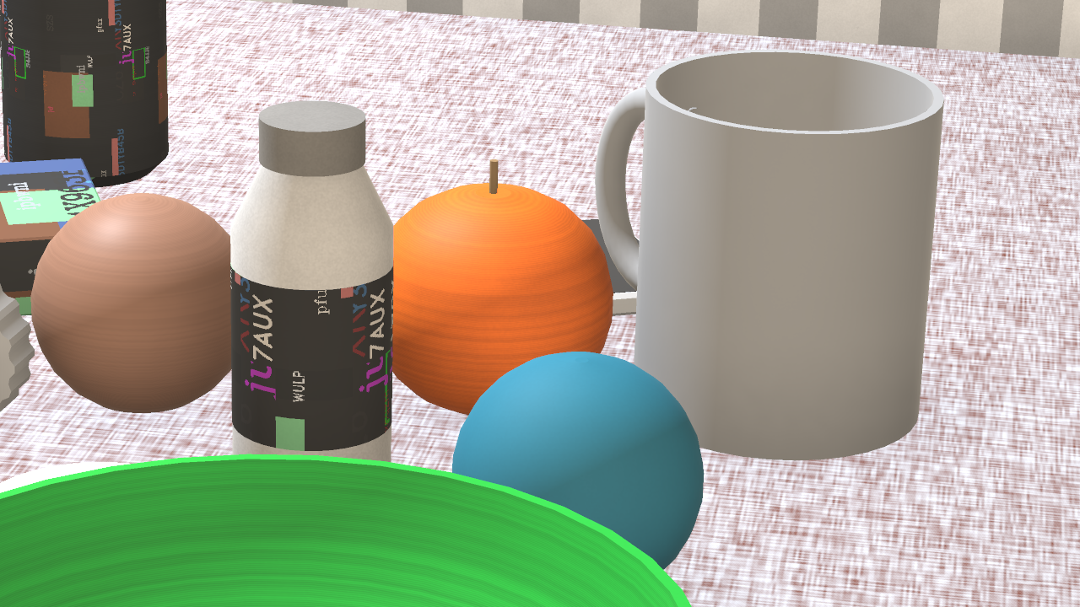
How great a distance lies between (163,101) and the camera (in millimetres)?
1091

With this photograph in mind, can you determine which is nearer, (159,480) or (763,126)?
(159,480)

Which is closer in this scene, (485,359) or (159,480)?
(159,480)

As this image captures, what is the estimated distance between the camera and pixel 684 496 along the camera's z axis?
2.451 feet

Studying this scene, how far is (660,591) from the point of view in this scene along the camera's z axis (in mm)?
651

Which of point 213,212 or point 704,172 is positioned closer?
point 704,172

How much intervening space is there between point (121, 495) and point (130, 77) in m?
0.39

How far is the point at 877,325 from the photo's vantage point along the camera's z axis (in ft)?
2.81

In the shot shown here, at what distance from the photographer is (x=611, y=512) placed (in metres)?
0.73

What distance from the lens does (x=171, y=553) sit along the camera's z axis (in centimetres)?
70.5

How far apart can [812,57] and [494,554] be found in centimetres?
27.1

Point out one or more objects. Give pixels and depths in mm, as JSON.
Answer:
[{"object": "ball", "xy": [591, 446], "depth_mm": 734}, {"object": "bottle", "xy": [312, 292], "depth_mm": 806}]

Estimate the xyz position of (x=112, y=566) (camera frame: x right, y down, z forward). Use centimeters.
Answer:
(-10.3, 6.3, 69.9)

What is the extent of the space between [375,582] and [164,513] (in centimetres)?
5.4

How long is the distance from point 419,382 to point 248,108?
0.34 metres

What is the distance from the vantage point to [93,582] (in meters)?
0.70

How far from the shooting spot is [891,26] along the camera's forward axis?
130.1 centimetres

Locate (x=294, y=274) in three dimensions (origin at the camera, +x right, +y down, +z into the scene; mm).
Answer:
(-68, -8, 805)
